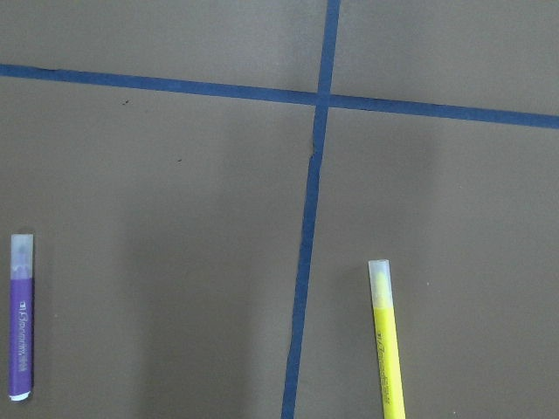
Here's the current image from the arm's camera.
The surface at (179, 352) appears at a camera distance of 328 millimetres.
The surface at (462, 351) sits 319 millimetres from the camera.
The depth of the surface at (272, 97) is 327 millimetres.
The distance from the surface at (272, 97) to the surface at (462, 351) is 253 millimetres.
